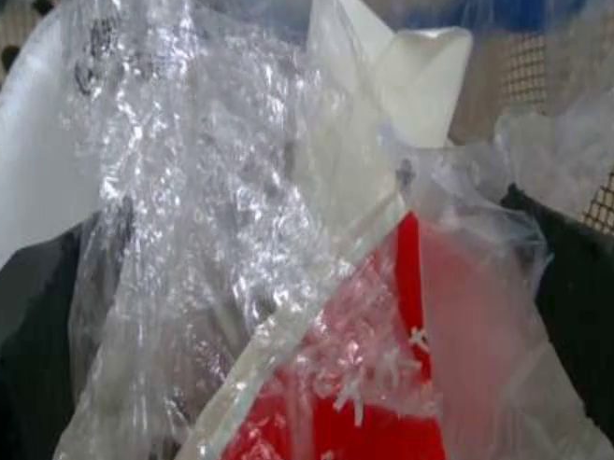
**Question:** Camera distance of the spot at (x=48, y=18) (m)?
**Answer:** 0.151 m.

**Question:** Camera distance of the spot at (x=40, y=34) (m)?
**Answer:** 0.146 m.

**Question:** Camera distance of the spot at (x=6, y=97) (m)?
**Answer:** 0.138 m.

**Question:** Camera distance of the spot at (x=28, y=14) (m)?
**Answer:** 0.155 m.

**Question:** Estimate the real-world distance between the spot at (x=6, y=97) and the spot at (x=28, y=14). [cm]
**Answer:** It comes to 3.1 cm.

